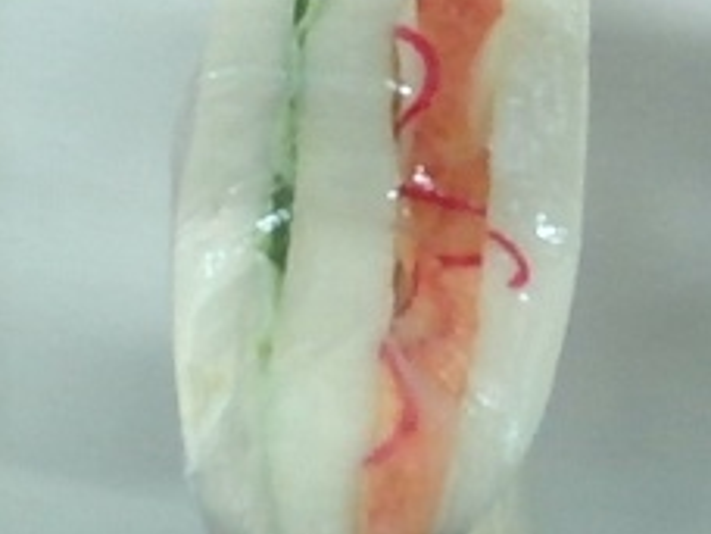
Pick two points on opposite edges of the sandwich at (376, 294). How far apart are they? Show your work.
Actual size ≈ 4.4 cm
Edges: (171, 286), (570, 303)
Size in the image = sqrt((570 - 171)^2 + (303 - 286)^2) = 399 px
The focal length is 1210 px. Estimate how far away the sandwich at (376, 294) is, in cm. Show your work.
Depth = focal length * actual size / size in the image = 1210 * 4.4 / 399 = 13.3 cm
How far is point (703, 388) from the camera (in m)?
0.271
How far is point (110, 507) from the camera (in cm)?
28.2
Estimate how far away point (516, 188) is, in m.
0.135
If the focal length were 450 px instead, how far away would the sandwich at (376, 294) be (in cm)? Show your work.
Depth = focal length * actual size / size in the image = 450 * 4.4 / 399 = 5.0 cm
